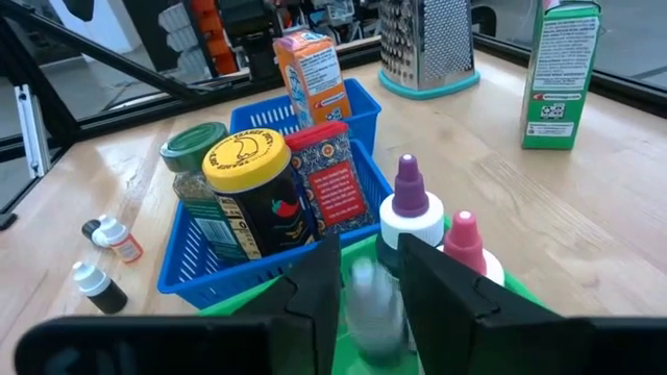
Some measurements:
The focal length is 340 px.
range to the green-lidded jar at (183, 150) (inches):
8.1
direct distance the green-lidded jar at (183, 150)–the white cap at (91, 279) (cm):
12.3
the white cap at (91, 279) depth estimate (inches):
9.4
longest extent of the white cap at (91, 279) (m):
0.027
